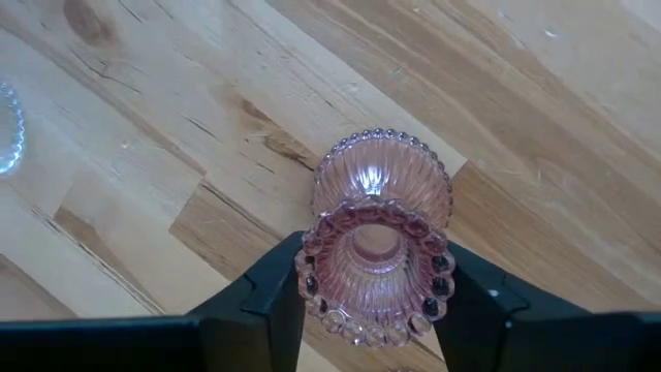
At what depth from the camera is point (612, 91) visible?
5.70 inches

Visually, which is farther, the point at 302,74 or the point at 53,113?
the point at 53,113

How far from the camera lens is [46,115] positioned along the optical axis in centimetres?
19.2

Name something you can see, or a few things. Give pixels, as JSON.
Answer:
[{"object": "pink glass holder", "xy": [377, 248]}]

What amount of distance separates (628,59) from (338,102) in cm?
12.7

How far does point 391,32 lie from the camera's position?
15.6 cm

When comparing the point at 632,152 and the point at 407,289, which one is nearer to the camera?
the point at 407,289

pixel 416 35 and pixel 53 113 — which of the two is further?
pixel 53 113

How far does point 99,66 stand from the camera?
182 millimetres

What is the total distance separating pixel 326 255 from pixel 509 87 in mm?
121

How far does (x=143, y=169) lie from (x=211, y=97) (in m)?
0.059

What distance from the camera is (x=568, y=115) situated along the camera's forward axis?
14.9 centimetres

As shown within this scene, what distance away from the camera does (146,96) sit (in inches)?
7.09

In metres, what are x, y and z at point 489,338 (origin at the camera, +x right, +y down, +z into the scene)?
(0.029, 0.030, 0.065)

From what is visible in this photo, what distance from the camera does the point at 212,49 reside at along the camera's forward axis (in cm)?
17.0

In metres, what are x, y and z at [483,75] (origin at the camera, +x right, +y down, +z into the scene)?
(0.067, -0.050, 0.152)

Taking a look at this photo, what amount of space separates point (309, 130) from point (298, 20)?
53 millimetres

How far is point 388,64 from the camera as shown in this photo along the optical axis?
15.8 centimetres
